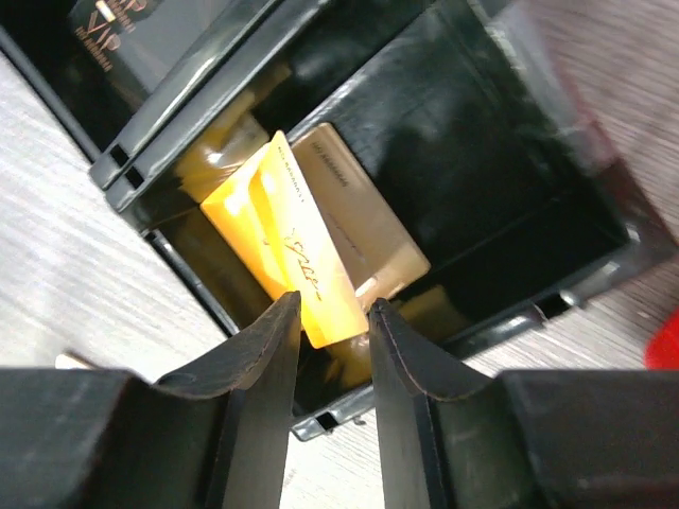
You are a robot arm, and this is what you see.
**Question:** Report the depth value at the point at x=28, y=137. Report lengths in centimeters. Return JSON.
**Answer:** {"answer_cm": 24.6}

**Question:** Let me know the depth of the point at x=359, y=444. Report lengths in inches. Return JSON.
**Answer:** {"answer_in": 9.8}

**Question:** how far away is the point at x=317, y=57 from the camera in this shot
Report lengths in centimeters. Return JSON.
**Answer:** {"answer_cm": 14.0}

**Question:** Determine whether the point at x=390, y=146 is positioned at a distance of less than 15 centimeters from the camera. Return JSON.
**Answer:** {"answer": false}

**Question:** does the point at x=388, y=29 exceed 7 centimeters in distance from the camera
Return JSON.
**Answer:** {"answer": true}

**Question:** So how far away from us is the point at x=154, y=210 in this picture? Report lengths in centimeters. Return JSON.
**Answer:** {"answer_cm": 16.8}

